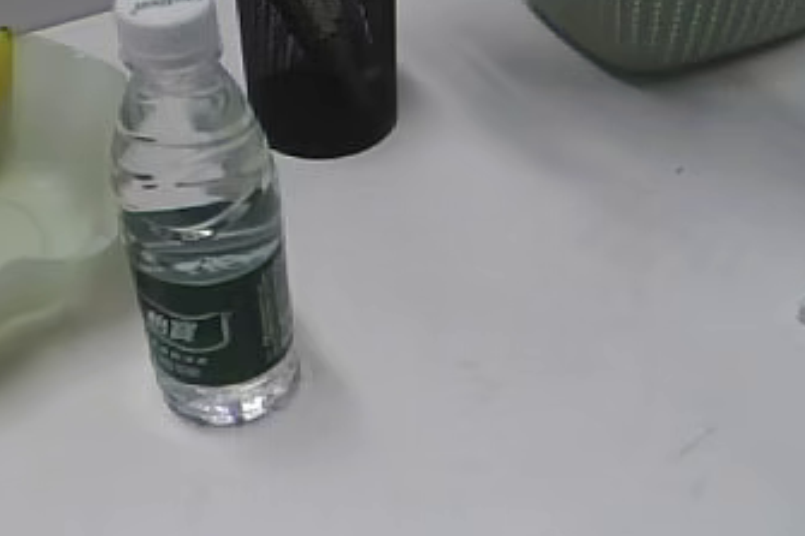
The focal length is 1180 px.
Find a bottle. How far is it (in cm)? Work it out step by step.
Position in the image: (193, 171)
Endpoints: (124, 215), (275, 184)
Span in the image = sqrt((275 - 124)^2 + (215 - 184)^2) = 154 px
Actual span: about 5.3 cm
Distance = focal length * actual span / span in the image = 1180 * 5.3 / 154 = 40.6 cm
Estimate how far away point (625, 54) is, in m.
0.631
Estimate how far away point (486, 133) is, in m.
0.614
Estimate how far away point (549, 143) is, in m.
0.605
